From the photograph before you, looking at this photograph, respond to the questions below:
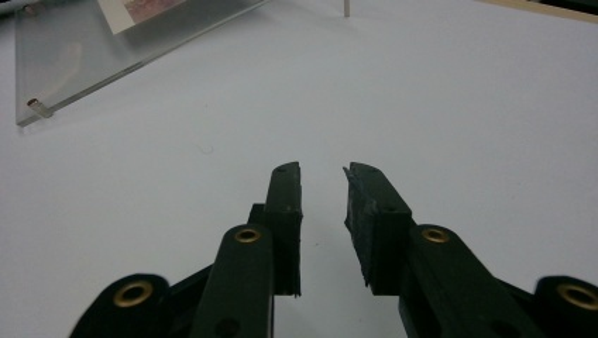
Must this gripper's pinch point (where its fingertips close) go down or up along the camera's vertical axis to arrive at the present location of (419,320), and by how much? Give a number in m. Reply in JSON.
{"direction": "down", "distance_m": 0.027}

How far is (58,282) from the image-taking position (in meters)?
0.16

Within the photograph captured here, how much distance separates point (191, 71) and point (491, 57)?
0.28 m

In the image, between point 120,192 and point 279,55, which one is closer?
point 120,192

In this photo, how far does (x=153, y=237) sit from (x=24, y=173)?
0.12 m

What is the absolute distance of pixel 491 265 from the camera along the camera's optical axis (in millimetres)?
152

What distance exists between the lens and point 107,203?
0.19m

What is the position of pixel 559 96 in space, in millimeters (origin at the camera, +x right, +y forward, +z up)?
(204, 238, 57)

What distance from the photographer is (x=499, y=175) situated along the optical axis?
18.9cm

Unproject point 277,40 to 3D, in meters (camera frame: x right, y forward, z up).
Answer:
(-0.022, 0.316, 0.133)

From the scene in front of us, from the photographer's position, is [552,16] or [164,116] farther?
[552,16]

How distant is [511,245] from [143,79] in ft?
1.00

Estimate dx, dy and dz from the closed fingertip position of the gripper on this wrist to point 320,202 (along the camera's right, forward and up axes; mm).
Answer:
(4, 69, -13)

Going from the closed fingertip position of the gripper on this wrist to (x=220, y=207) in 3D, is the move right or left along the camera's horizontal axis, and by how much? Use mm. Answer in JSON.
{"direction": "left", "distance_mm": 55}

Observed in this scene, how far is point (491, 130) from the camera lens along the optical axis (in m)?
0.22

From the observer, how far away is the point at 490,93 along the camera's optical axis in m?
0.24

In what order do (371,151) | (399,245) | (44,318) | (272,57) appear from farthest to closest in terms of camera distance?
(272,57) → (371,151) → (44,318) → (399,245)

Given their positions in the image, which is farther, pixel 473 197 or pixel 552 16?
pixel 552 16

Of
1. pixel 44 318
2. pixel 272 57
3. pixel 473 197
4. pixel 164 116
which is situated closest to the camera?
pixel 44 318

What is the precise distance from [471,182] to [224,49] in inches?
9.90

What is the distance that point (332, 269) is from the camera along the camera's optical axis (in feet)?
0.51

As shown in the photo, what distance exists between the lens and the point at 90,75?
11.11 inches

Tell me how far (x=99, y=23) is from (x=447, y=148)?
1.304ft

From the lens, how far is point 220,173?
20.0 centimetres

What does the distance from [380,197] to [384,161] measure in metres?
0.12

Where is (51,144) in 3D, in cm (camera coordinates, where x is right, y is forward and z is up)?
(-18.2, 22.5, 1.8)

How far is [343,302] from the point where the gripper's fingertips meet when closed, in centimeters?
6.6
